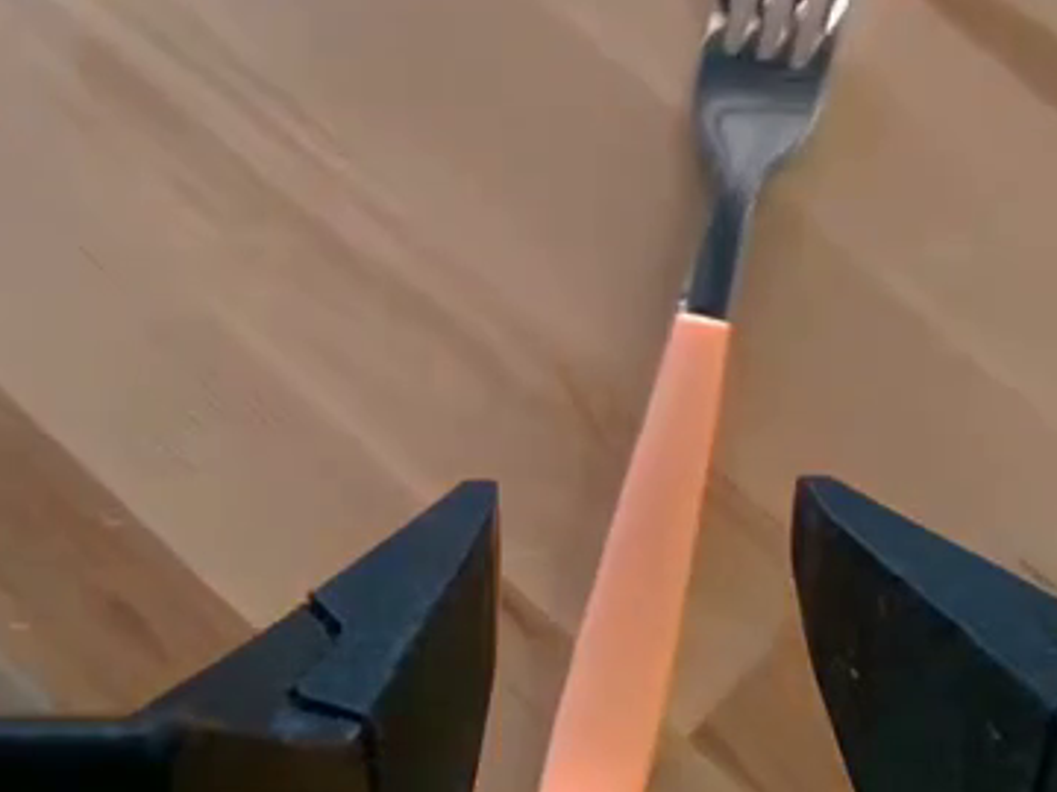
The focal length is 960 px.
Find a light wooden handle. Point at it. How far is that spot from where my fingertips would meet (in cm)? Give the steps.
Where the fingertips would meet: at (659, 515), depth: about 10.9 cm
Light wooden handle: at (603, 734), depth: about 17.8 cm
Forward = object depth - fingertip depth = 17.8 - 10.9 = 6.9 cm
Right of the fingertips: about -0.4 cm
Down from the fingertips: about 5.3 cm
Total distance = sqrt(forward^2 + right^2 + down^2) = sqrt(6.9^2 + (-0.4)^2 + 5.3^2) = 8.7 cm
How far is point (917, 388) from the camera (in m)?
0.178
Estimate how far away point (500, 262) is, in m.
0.188
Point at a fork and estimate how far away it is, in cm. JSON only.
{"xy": [767, 48], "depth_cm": 17.9}
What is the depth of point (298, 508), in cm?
19.5
